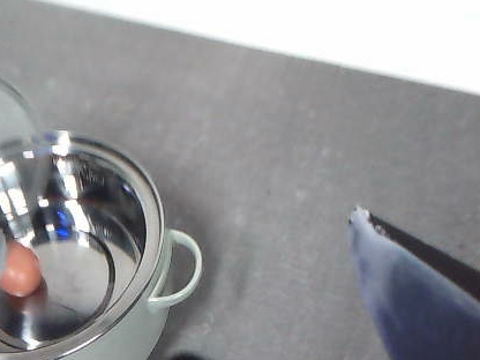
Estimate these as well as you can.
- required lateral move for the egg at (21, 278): left
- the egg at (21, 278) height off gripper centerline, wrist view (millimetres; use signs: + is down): 239
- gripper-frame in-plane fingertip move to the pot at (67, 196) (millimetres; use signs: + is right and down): [-117, 206]
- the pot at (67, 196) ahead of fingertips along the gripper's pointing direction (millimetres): 376
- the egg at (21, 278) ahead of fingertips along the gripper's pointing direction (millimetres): 282
